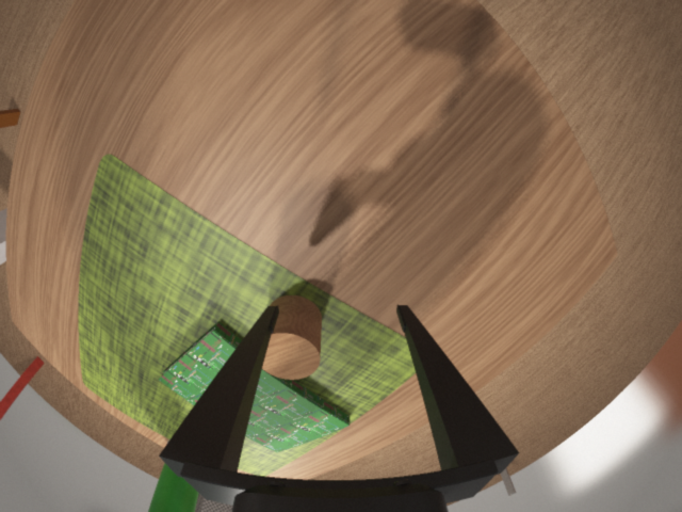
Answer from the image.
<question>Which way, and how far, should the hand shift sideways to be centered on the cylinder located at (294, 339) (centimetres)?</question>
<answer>3 centimetres to the left</answer>
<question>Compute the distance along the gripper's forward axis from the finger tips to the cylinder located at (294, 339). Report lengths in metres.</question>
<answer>0.01 metres</answer>
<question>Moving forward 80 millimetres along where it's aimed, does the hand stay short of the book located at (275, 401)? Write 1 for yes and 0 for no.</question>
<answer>0</answer>
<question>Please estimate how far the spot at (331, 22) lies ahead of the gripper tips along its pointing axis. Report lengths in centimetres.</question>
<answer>6 centimetres</answer>
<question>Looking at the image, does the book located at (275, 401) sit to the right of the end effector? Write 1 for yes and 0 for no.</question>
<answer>0</answer>
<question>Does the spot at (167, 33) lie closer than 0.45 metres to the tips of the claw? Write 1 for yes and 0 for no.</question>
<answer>1</answer>
